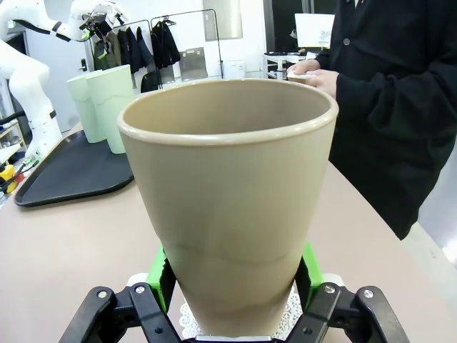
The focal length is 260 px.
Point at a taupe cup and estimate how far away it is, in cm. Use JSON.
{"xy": [227, 155], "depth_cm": 6.2}
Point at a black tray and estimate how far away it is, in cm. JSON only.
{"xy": [80, 169], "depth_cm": 43.8}
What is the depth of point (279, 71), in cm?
284.7
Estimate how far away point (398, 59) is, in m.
0.364
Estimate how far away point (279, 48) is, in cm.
410.5
